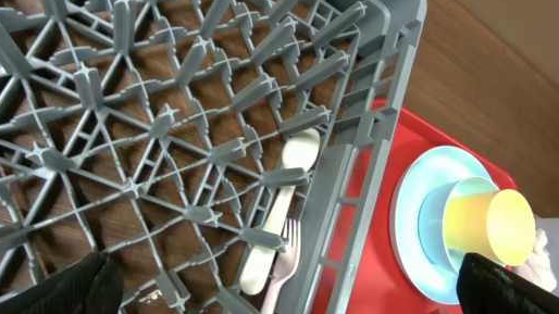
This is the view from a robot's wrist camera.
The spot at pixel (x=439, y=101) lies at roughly 46.2 cm from the camera.
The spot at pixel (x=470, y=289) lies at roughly 8.8 cm from the camera.
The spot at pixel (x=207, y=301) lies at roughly 30.6 cm from the camera.
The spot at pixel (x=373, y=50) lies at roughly 37.7 cm from the camera.
